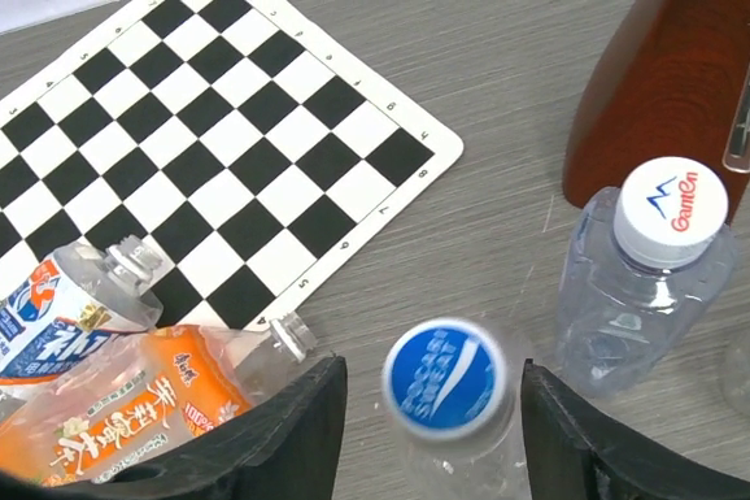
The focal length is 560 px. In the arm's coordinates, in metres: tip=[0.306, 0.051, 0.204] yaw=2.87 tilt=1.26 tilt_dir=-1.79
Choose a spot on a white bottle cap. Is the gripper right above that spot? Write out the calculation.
White bottle cap: pixel (674, 198)
Spot straight below the gripper: (491, 459)
Offset right in the picture ≈ 0.072 m
Offset up in the picture ≈ 0.055 m
Picture right, in the arm's axes = (cos(yaw), sin(yaw)) = (cos(2.87), sin(2.87)) = (-0.963, 0.268)
Picture up, in the arm's axes = (-sin(yaw), cos(yaw)) = (-0.268, -0.963)
Move = offset right × picture right + offset up × picture up = 0.072 × (-0.963, 0.268) + 0.055 × (-0.268, -0.963) = (-0.084, -0.034) m
New position = tip + move = (0.306, 0.051) + (-0.084, -0.034) = (0.222, 0.017) m
Length of the move = √((-0.084)² + (-0.034)²) = 0.091 m
Lined up (within 0.02 m)? 0.091 ≥ 0.02, so no
